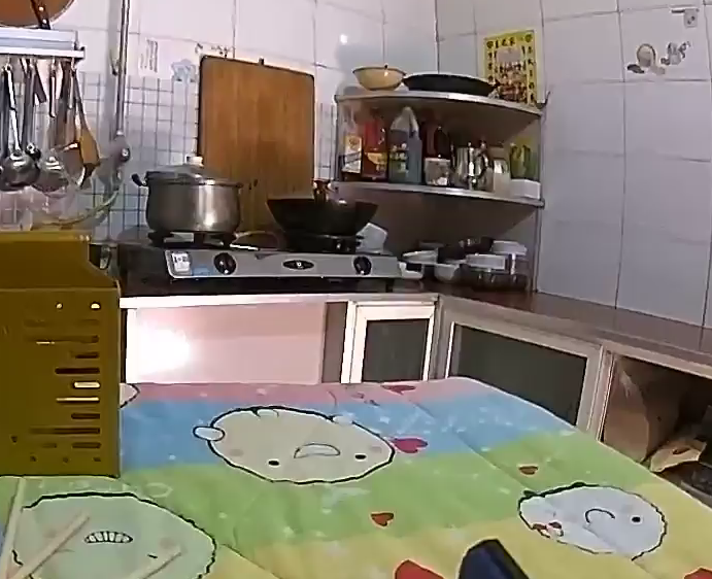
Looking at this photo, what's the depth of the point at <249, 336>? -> The camera sees the point at <249, 336> at a depth of 1.52m.
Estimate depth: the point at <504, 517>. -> The scene depth at the point at <504, 517> is 0.37m.
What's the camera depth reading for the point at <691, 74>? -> From where the picture was taken, the point at <691, 74> is about 1.73m away.
